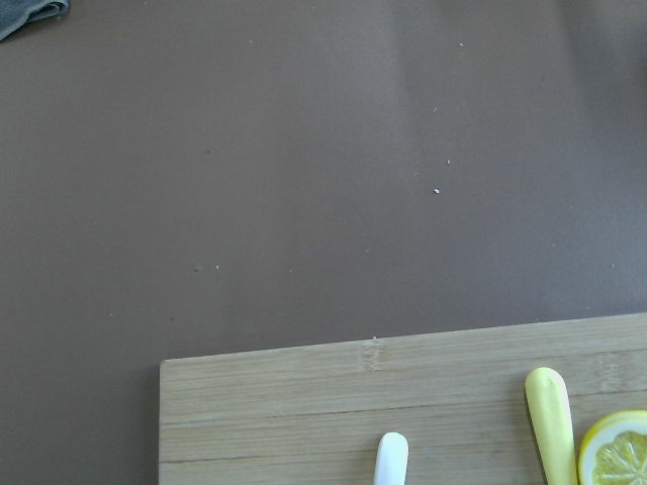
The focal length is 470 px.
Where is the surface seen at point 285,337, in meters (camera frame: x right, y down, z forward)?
(-0.027, 0.067, 0.320)

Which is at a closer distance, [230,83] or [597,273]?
[597,273]

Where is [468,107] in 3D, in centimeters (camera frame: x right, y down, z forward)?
(10.5, -9.8, 34.2)

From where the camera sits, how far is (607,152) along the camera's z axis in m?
0.32

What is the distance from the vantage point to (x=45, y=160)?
1.298ft

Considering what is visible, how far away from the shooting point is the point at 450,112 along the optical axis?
13.53 inches

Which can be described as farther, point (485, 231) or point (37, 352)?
point (37, 352)

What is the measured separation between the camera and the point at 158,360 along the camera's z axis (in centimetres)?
33.2

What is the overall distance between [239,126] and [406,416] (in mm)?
246

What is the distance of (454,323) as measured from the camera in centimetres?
30.4

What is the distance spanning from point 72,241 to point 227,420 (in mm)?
194

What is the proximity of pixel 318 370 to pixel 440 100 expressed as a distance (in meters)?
0.21

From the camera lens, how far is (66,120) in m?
0.40

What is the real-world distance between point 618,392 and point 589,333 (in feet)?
0.11

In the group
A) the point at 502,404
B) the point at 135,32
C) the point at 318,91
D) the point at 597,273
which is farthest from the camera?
the point at 135,32

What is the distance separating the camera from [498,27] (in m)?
0.35

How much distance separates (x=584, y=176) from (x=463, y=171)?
0.08m

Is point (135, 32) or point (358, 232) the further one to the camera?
point (135, 32)

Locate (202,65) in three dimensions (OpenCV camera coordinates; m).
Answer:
(-0.103, -0.148, 0.394)

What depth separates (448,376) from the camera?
0.922 ft

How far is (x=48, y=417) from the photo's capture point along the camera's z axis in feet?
1.10

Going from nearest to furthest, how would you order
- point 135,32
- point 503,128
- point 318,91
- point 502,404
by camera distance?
point 502,404 < point 503,128 < point 318,91 < point 135,32

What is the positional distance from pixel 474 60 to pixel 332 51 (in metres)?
0.11
